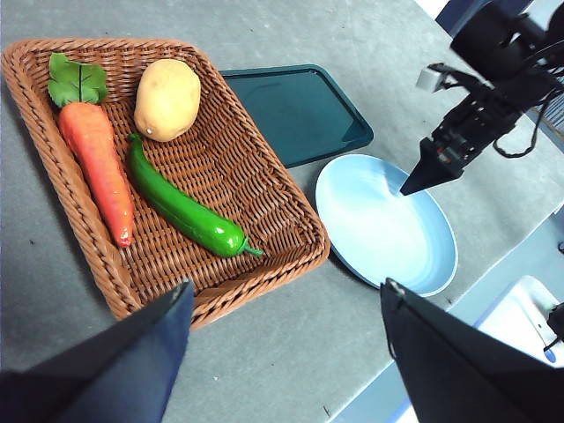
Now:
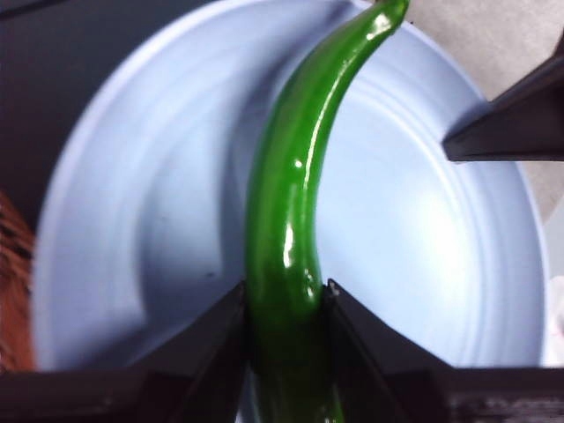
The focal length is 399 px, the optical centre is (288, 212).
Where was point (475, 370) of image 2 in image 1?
on the gripper
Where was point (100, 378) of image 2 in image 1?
on the gripper
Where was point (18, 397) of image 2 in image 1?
on the gripper
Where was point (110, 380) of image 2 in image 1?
on the gripper
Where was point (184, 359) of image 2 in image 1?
on the gripper
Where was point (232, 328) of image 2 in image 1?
on the gripper
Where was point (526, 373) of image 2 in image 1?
on the gripper
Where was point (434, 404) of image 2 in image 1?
on the gripper
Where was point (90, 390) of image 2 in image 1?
on the gripper
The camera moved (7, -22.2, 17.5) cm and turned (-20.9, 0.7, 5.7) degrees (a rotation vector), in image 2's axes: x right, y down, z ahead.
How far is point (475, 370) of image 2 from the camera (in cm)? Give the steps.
In image 1: it moves with the camera, so can't triangulate
Depth by eye ≈ 5.7 cm
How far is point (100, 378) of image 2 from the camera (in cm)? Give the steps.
In image 1: it moves with the camera, so can't triangulate
Depth by eye ≈ 5.6 cm
